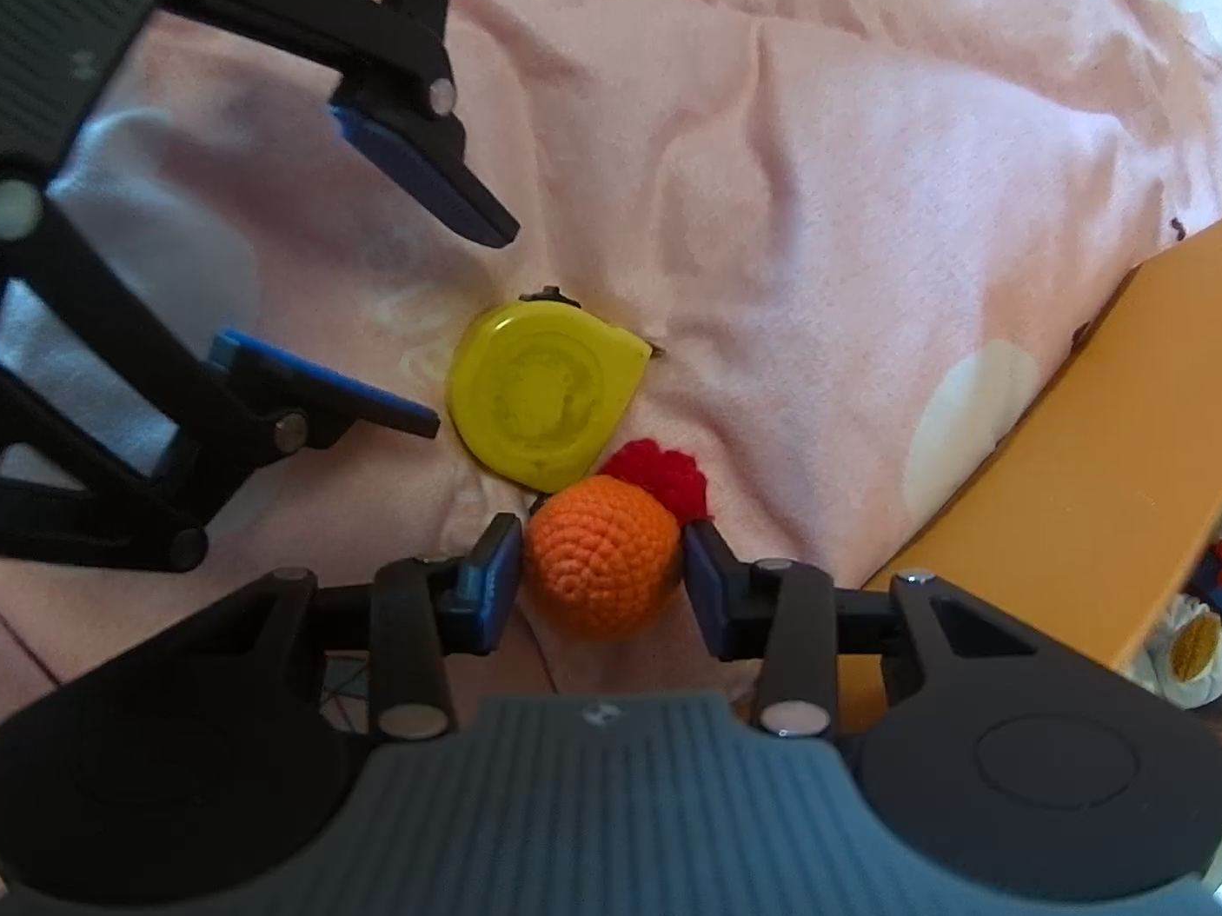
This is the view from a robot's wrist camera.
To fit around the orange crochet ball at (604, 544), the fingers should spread 3.5 centimetres.
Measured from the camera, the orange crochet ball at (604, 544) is 13.4 centimetres away.
